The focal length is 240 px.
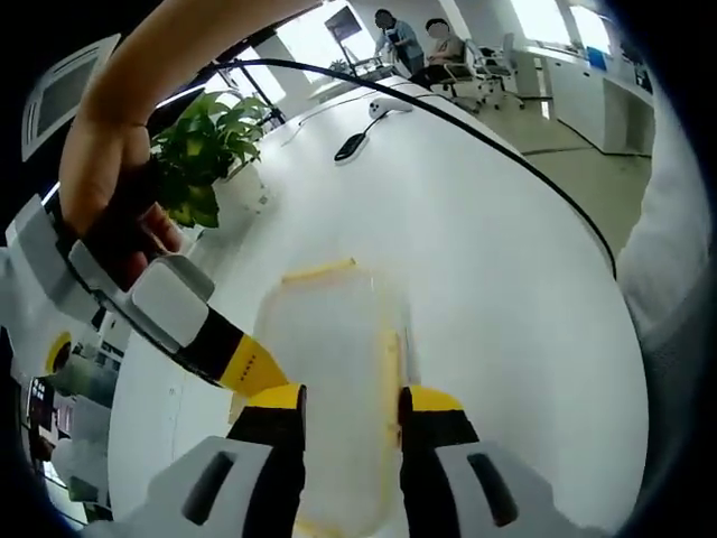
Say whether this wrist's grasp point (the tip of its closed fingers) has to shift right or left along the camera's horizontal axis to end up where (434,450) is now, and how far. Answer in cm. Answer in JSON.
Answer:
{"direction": "right", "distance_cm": 2.7}

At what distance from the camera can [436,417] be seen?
7.7 cm

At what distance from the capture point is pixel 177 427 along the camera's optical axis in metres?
0.24

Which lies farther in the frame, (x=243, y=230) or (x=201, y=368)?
(x=243, y=230)

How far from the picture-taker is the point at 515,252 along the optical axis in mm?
188

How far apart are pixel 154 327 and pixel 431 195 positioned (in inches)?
11.96

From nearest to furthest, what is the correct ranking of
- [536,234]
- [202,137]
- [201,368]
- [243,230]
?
[201,368], [536,234], [202,137], [243,230]

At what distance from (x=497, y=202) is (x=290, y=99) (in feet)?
15.31

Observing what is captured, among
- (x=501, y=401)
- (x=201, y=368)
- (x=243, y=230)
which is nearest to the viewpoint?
(x=201, y=368)

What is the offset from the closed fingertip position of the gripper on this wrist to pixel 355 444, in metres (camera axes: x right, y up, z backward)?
(0.004, -0.081, -0.029)

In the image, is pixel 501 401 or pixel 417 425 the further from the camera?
pixel 501 401

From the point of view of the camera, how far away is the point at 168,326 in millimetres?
62

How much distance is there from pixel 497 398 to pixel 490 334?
52mm

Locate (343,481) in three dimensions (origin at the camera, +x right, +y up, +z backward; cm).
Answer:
(-0.9, -16.4, -13.8)

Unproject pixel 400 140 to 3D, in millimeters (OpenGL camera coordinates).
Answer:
(92, 272, -409)

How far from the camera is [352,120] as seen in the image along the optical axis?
2.089ft

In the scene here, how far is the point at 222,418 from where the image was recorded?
0.22 m

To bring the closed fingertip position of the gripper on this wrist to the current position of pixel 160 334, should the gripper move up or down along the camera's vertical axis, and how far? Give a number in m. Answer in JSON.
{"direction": "up", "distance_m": 0.030}

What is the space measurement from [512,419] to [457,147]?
38.1cm

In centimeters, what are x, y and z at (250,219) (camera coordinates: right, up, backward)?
(-22.2, 12.4, -46.1)

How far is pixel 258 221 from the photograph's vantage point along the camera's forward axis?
0.46 meters

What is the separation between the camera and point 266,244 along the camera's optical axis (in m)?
0.39

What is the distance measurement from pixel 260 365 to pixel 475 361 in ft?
0.50

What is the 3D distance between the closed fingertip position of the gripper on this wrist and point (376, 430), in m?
0.08

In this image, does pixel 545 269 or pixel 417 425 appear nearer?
pixel 417 425

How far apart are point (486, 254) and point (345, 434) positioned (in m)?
0.20

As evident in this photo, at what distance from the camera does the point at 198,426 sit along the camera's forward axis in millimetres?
224
